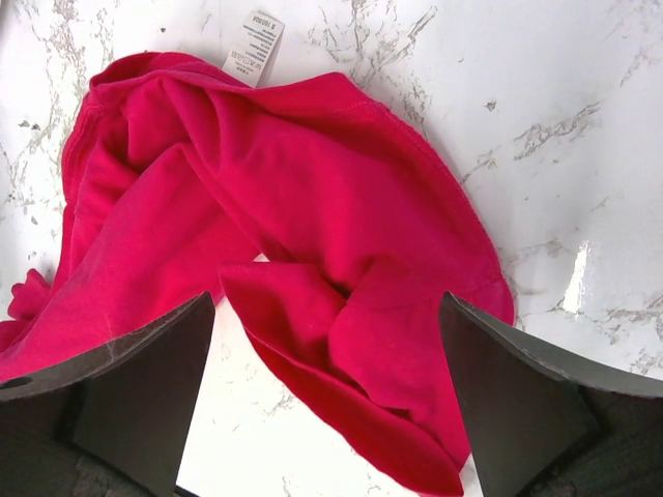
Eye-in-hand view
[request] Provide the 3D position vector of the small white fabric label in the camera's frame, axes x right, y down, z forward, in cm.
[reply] (-5.3, -12.3, 26.0)
